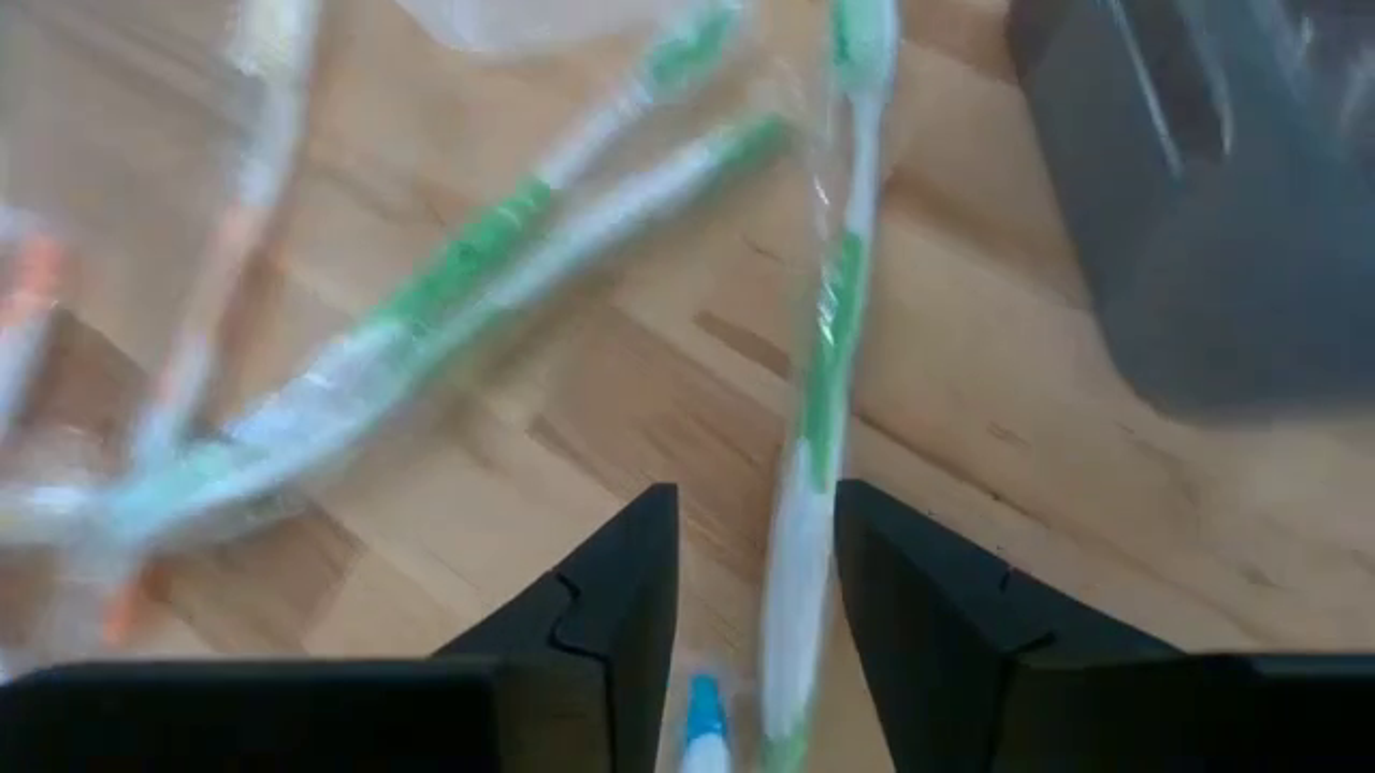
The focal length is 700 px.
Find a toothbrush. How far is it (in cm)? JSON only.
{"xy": [164, 505], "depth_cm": 15.9}
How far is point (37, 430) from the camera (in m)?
0.193
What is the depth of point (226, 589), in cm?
17.4
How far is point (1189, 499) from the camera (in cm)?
14.4
